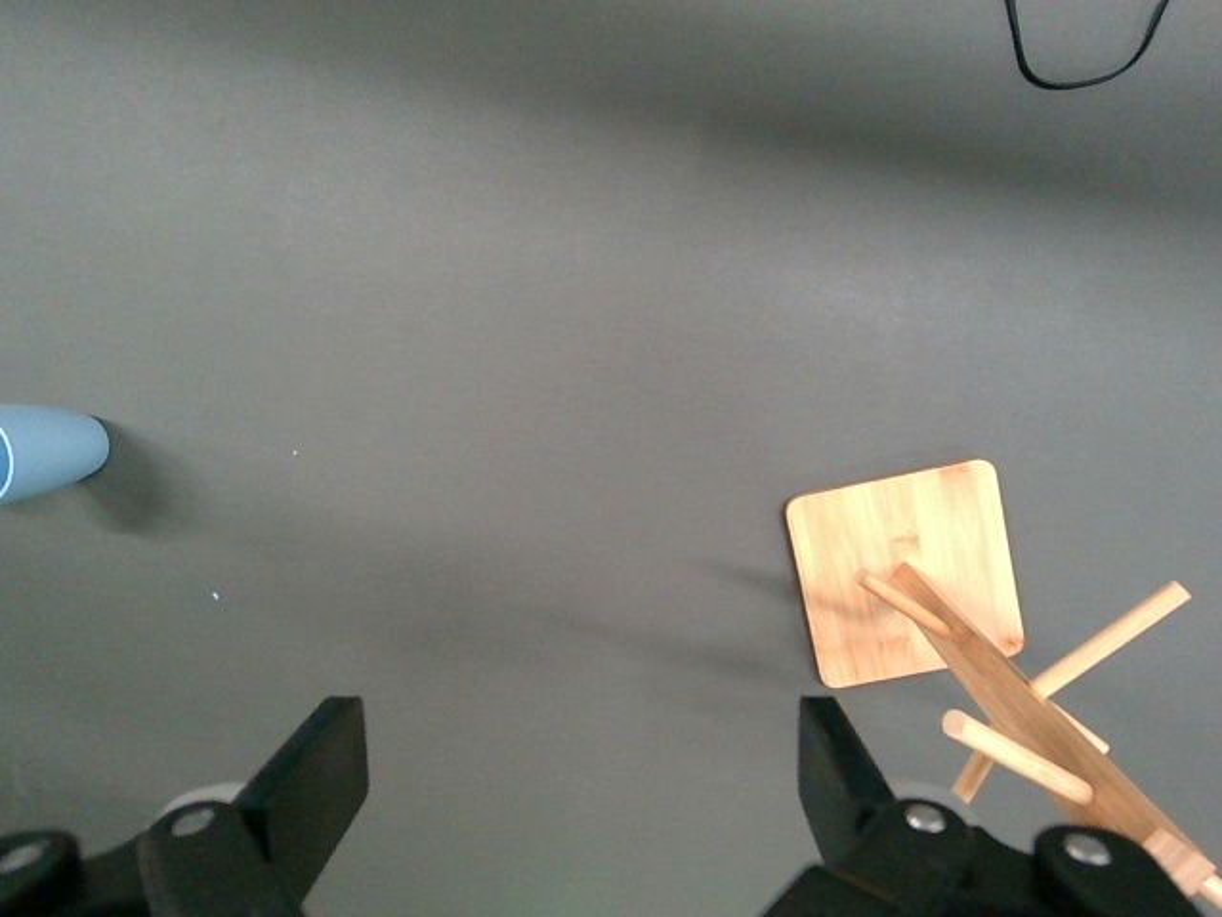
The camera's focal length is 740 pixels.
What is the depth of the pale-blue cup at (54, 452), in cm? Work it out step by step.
True size ≈ 6.6 cm
Edge pixels: (54, 407), (54, 488)
Size in pixels = 488 − 407 = 81 px
Distance from the camera = focal length × true size / size in pixels = 740 × 6.6 / 81 = 60.3 cm
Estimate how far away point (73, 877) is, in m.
0.098
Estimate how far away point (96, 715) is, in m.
0.664
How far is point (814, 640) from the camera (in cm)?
57.4
